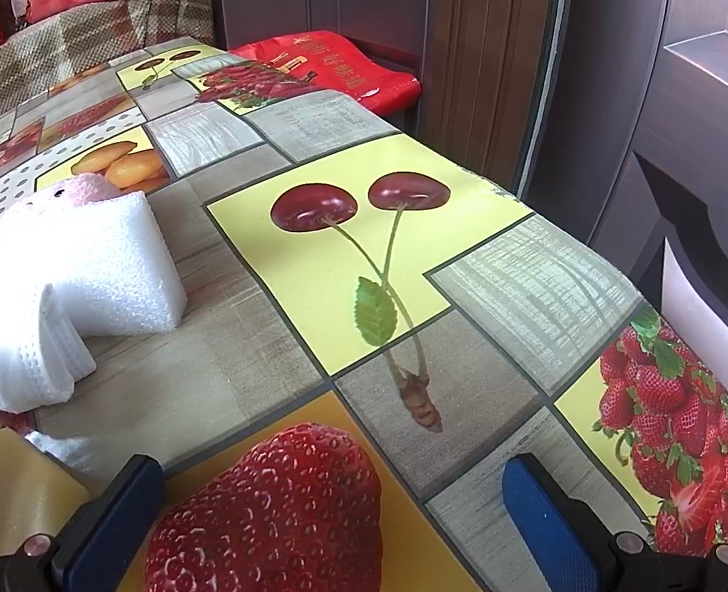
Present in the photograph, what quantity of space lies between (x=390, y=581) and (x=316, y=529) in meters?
0.025

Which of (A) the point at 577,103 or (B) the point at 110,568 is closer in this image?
(B) the point at 110,568

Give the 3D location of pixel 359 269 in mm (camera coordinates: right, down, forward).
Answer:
(-2, -10, 157)

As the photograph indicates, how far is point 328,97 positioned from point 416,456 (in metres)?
0.248

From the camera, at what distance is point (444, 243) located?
6.59 inches

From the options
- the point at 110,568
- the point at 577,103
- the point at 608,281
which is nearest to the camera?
the point at 110,568

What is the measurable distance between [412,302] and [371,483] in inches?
2.66

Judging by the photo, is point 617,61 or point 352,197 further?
point 617,61

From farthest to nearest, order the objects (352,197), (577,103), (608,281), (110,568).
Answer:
(577,103), (352,197), (608,281), (110,568)

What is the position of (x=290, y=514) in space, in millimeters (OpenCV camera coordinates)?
(-19, 59, 97)

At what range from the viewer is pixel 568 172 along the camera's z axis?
39.5 centimetres

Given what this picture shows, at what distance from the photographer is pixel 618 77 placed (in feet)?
0.938

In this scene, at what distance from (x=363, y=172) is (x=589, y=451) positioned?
0.165 m

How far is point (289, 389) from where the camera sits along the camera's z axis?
0.406 feet

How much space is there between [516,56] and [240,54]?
0.539 m

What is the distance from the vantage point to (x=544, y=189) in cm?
42.9

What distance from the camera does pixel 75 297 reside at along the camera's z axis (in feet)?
0.365

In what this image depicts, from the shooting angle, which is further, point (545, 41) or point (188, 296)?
point (545, 41)

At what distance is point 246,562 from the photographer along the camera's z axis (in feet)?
0.287

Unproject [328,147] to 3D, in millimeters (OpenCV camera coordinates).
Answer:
(-19, -86, 222)

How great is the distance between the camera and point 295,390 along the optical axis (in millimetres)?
124

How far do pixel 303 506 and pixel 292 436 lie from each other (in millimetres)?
22

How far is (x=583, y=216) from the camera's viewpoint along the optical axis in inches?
15.96
